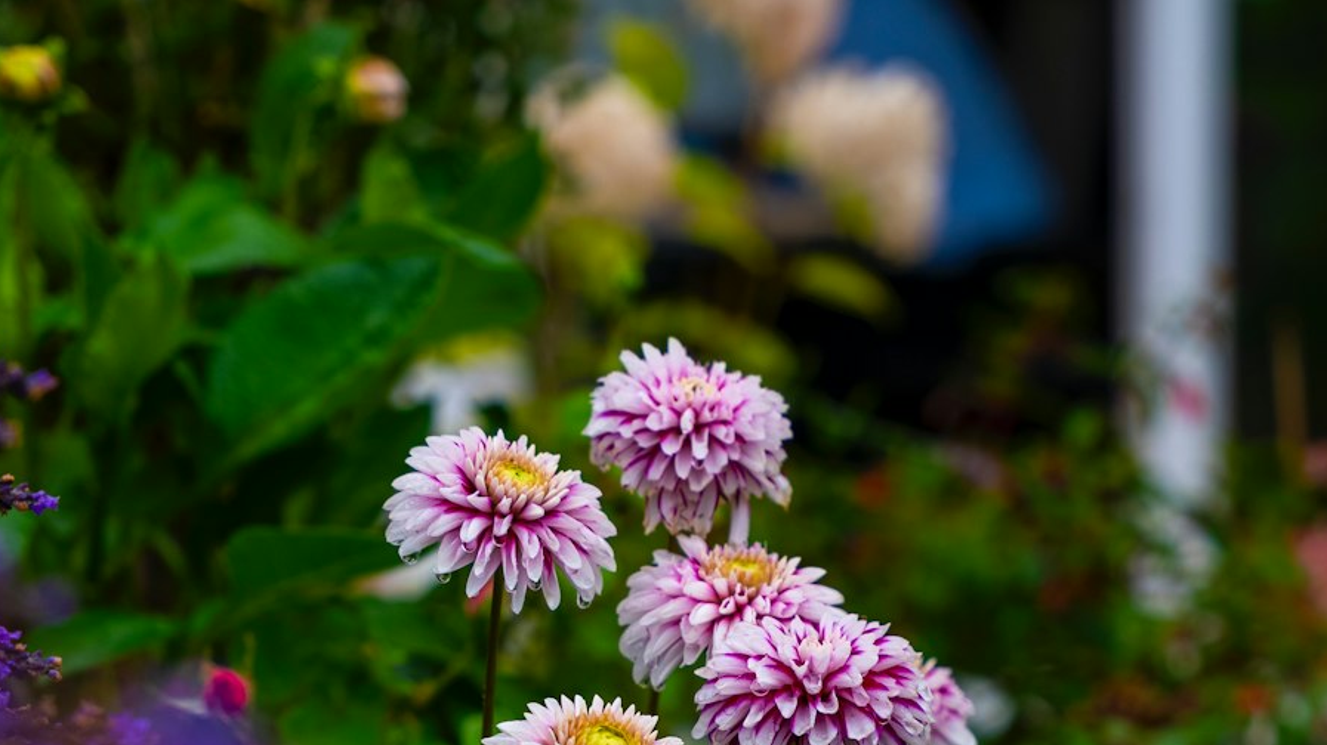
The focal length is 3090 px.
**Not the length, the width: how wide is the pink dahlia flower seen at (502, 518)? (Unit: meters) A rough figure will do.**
Around 0.08 m, I'd say.

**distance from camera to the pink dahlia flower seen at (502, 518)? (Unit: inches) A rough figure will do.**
Around 41 in.

